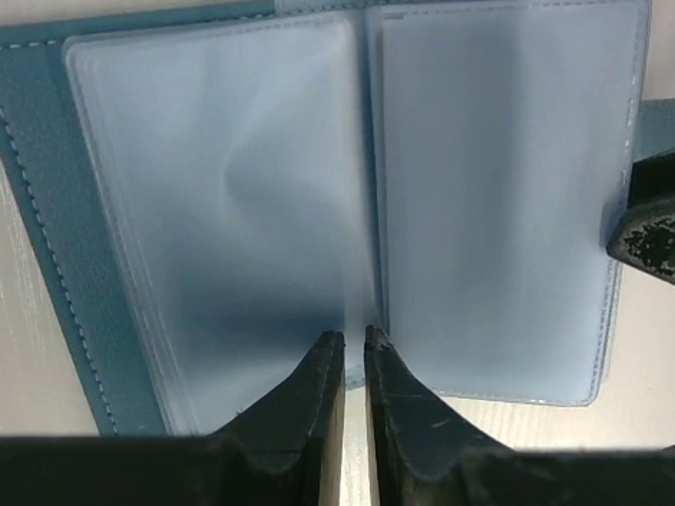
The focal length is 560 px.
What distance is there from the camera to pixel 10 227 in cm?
11.5

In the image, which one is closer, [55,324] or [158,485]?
[158,485]

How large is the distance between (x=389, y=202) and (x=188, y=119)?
5.0 centimetres

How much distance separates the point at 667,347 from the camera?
0.744ft

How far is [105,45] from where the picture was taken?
0.367 ft

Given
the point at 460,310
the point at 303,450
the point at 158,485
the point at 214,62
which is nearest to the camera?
the point at 158,485

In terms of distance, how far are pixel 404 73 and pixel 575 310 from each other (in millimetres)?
69

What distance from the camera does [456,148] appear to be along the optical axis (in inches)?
5.01

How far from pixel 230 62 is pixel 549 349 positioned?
0.101m

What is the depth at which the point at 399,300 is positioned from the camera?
146 millimetres

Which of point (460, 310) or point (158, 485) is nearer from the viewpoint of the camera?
point (158, 485)

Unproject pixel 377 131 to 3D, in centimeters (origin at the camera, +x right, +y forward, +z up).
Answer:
(0.9, 13.2, 2.9)

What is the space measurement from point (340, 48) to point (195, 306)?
68mm

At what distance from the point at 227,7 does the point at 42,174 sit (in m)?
0.051

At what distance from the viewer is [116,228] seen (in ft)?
0.403

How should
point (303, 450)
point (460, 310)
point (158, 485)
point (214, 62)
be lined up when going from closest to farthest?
point (158, 485) < point (303, 450) < point (214, 62) < point (460, 310)

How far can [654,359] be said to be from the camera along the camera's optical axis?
22.5 cm

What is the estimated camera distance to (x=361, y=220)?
14.1 centimetres

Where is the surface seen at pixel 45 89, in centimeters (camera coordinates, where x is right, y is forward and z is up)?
(-5.7, 11.1, 3.2)

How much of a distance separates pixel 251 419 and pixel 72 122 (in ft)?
0.234

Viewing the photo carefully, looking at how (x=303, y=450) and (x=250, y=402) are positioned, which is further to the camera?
(x=250, y=402)

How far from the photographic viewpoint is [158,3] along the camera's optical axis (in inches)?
4.52

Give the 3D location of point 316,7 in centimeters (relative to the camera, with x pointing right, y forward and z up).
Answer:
(-0.5, 12.7, 5.5)
